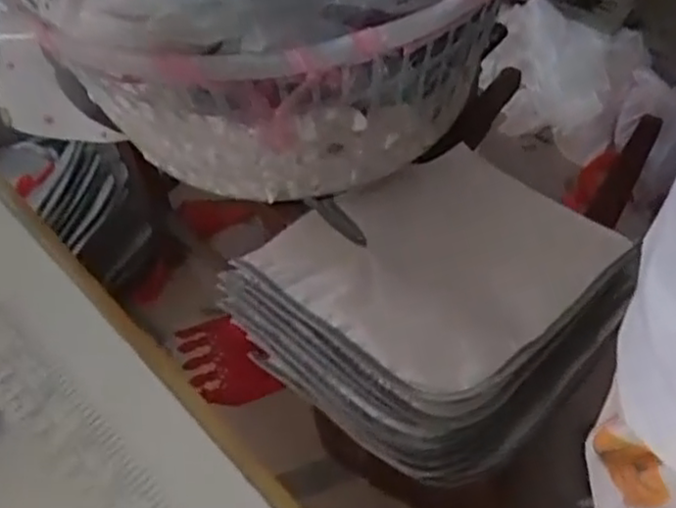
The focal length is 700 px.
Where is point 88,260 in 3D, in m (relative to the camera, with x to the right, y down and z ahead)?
(-0.377, 0.009, 1.075)

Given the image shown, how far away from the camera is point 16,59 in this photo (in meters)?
0.542

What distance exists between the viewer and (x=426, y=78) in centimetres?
56.7

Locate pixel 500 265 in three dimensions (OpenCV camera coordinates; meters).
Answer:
(0.147, 0.010, 0.627)

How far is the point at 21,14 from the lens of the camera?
544mm

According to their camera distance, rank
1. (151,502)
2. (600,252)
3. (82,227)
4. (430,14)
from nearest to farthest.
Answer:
(151,502) < (430,14) < (600,252) < (82,227)

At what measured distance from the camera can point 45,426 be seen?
259 mm

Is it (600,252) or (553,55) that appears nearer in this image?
(600,252)

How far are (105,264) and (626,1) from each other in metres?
1.127

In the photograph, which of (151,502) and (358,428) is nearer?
(151,502)

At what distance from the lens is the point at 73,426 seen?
10.17 inches

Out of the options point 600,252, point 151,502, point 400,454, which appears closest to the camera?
point 151,502

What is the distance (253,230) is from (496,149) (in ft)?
1.530

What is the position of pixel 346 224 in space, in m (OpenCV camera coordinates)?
(0.008, -0.029, 0.671)

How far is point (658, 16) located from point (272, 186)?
104.5 cm

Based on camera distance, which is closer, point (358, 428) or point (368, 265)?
point (358, 428)

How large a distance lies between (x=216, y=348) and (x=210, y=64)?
0.703m

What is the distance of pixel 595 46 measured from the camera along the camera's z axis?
143.0 centimetres

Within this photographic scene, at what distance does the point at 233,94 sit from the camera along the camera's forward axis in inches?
20.70

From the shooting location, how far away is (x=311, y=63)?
48.6 centimetres

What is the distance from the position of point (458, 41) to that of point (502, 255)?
7.77 inches

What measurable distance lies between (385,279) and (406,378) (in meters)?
0.118

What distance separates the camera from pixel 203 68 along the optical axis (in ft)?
1.625
